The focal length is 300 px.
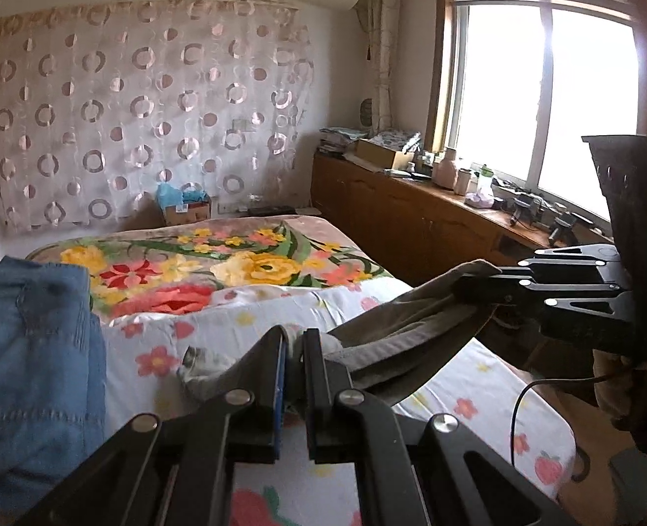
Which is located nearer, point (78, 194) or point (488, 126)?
point (78, 194)

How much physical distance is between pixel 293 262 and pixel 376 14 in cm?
191.7

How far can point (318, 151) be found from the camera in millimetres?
2227

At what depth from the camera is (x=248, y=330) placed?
40.1cm

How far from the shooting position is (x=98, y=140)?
133.2 cm

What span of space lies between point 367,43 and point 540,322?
260.5 centimetres

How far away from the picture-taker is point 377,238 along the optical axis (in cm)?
187.9

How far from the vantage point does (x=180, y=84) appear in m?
1.474

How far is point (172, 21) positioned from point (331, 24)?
1159 mm

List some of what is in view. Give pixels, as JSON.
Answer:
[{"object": "grey-khaki cotton pants", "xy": [403, 332]}, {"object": "blue denim garment", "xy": [28, 376]}]

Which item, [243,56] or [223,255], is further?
[243,56]

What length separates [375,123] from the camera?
80.02 inches

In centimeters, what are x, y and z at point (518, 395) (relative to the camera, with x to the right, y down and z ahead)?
(28.2, 18.7, 33.7)

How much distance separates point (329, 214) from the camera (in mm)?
2224

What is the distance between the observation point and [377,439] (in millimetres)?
62

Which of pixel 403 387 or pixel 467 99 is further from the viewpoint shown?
pixel 467 99

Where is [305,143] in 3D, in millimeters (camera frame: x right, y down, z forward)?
(-123, -888, 2144)

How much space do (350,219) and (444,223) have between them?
0.737 metres
